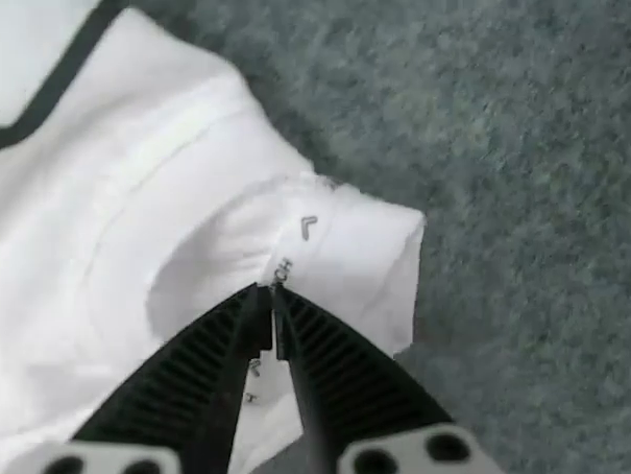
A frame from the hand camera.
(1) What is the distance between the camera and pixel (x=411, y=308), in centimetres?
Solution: 14.6 centimetres
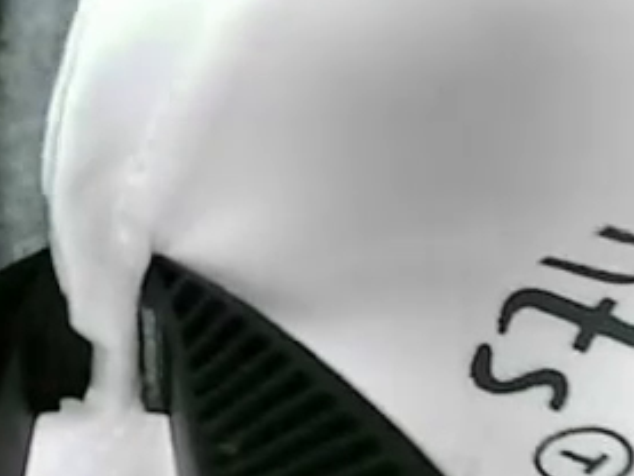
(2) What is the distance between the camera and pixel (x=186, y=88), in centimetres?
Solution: 11.1 centimetres
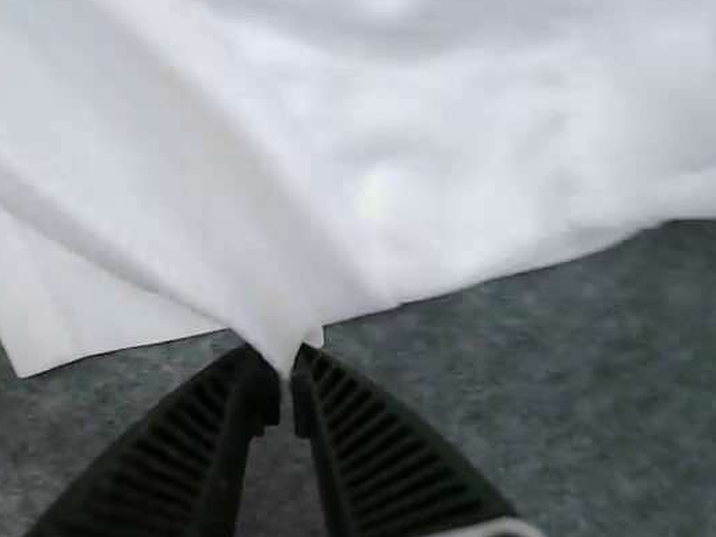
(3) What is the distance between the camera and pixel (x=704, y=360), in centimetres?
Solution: 17.4 centimetres
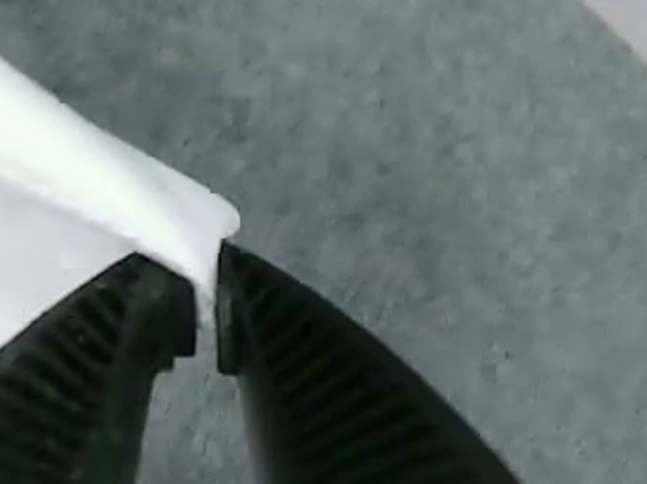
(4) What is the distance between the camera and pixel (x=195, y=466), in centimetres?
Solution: 28.6 centimetres
